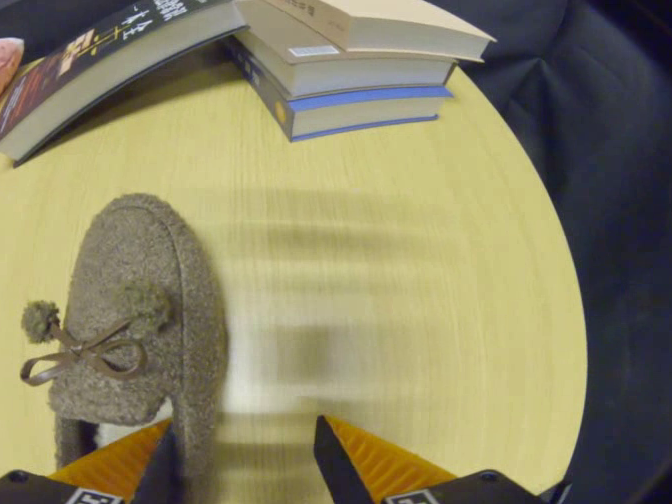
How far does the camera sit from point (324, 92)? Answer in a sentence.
Point (324, 92) appears at a camera distance of 21.4 centimeters.
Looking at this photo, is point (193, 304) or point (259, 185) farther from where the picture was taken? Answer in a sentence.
In terms of distance to the camera, between point (193, 304) and point (259, 185) the larger belongs to point (259, 185).
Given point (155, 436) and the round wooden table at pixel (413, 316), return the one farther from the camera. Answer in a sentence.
In terms of distance to the camera, between point (155, 436) and the round wooden table at pixel (413, 316) the larger belongs to the round wooden table at pixel (413, 316).
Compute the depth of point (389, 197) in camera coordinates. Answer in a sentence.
The depth of point (389, 197) is 23.7 centimeters.
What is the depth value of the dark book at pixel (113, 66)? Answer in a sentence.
Looking through the camera, the dark book at pixel (113, 66) is about 16.5 centimeters away.
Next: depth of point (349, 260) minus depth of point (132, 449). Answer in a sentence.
The depth gap between point (132, 449) and the farther point (349, 260) is 12.7 centimeters.
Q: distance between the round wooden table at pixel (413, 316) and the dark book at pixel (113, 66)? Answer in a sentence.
The estimated distance from the dark book at pixel (113, 66) to the round wooden table at pixel (413, 316) is 30.8 centimeters.
